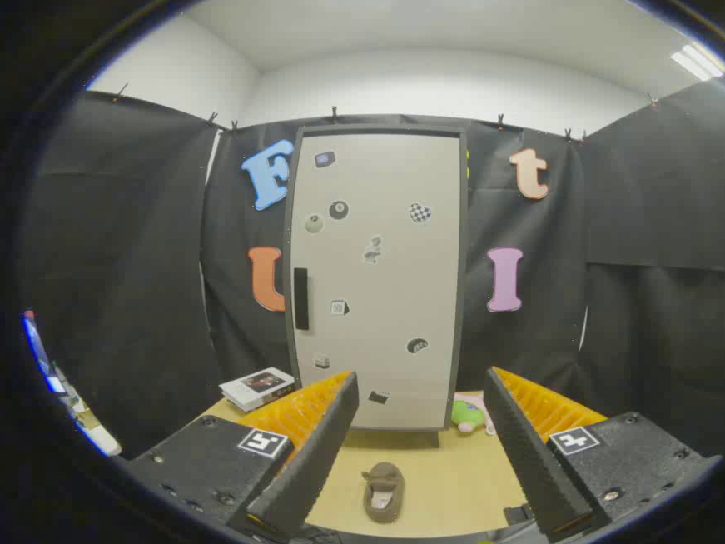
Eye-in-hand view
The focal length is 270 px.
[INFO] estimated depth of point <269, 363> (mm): 1208
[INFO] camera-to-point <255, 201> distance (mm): 1174
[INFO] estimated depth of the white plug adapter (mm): Not in the image
